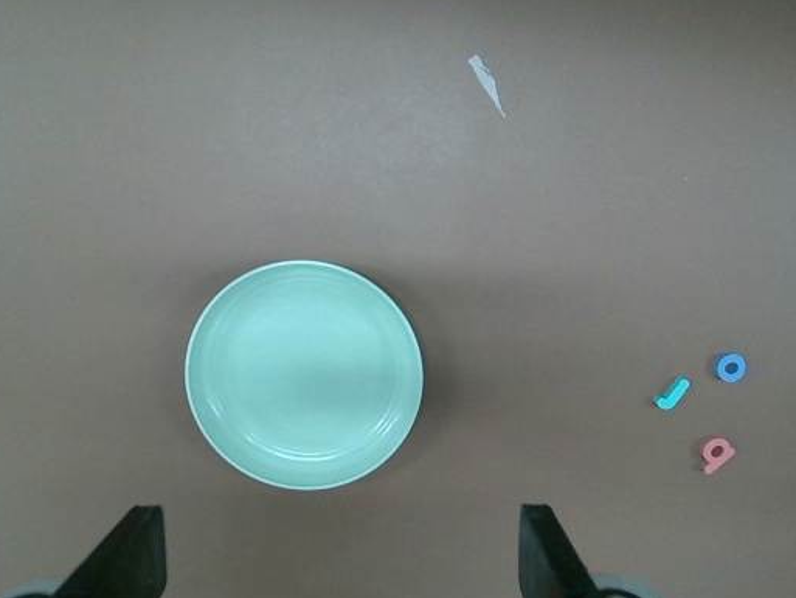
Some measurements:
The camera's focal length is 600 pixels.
Input: For avoiding the green plate at pixel (303, 368), which lateral direction is correct for the gripper?
Output: right
Input: In the frame, are the jaws right or left of the paper scrap?
Output: left
Input: Is 20 centimeters forward too short, in the sense that the gripper's fingertips would stop short of the green plate at pixel (303, 368)? (yes/no)
Output: yes
Input: Judging by the image, which way, down or up, should the paper scrap go to reach the green plate at pixel (303, 368)?
Output: down
